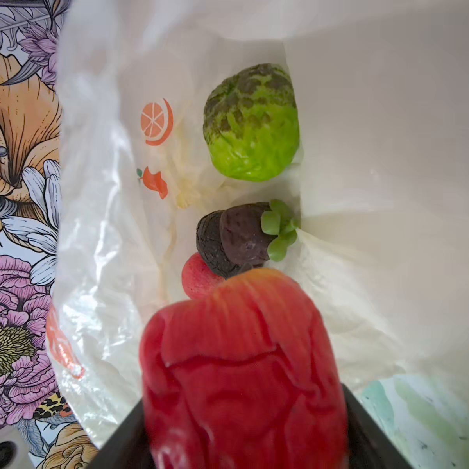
Please identify which of the dark purple fruit located at (237, 239) and the bumpy green fruit located at (252, 121) is nearest the camera.

The bumpy green fruit.

Jaw opening for the bumpy green fruit located at (252, 121)? Answer in centimetres.

6 cm.

